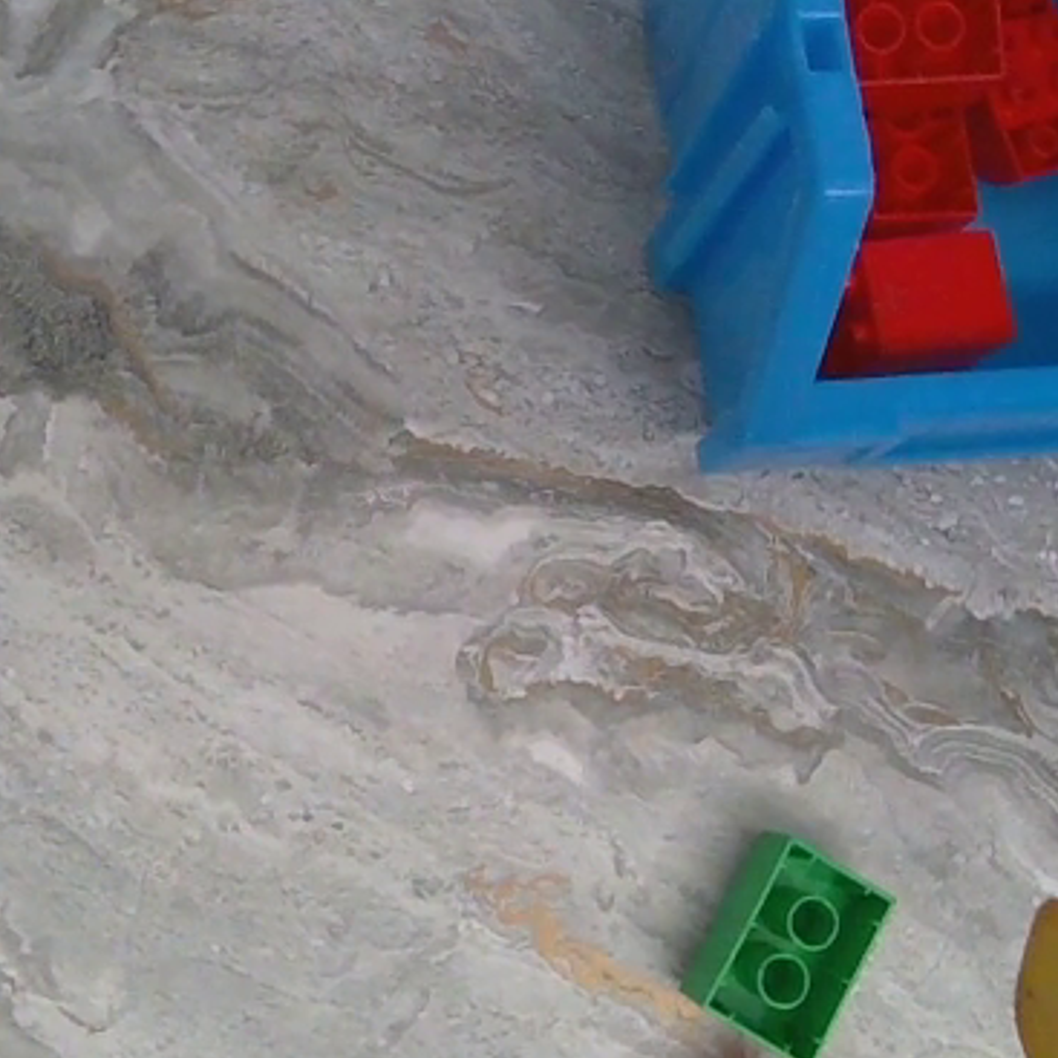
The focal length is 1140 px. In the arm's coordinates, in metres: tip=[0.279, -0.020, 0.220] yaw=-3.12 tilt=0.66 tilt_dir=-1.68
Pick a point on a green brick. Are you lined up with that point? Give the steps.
Green brick: at (791, 941)
Going straight down, the gripper lands at: (375, 843)
Gap right in the picture ≈ 0.104 m
Gap up in the picture ≈ -0.023 m
Picture right, in the arm's axes = (cos(yaw), sin(yaw)) = (cos(-3.12), sin(-3.12)) = (-1.000, -0.022)
Picture up, in the arm's axes = (-sin(yaw), cos(yaw)) = (0.022, -1.000)
Move = gap right · picture right + gap up · picture up = 0.104 · (-1.000, -0.022) + (-0.023) · (0.022, -1.000) = (-0.105, 0.021) m
New position = tip + move = (0.279, -0.020) + (-0.105, 0.021) = (0.174, 0.001) m
Distance to move = √((-0.105)² + 0.021²) = 0.107 m
Lined up (within 0.02 m)? 0.107 ≥ 0.02, so no
